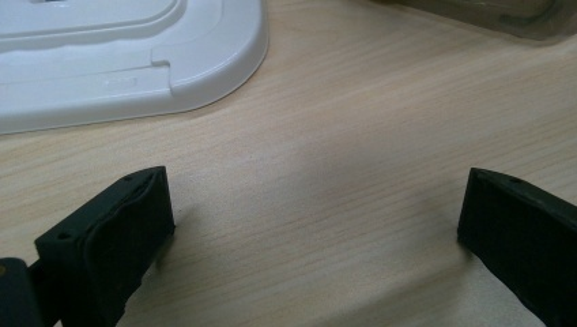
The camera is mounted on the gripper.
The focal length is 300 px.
A string stretched from the point at [339, 123] to the point at [195, 305] would measure 8 cm.
The camera is separated from the point at [44, 82] by 12 cm.
The segment joining the point at [165, 32] and the point at [438, 151] has a length of 12 cm.
The distance from the camera to the point at [438, 151] comes out to 11 cm.
The image puts the point at [52, 106] at a depth of 11 cm.
The estimated distance from the point at [52, 106] to the point at [321, 164] is 10 cm.
Ranking the point at [321, 164] and the point at [195, 305] by depth, the farther comes out as the point at [321, 164].
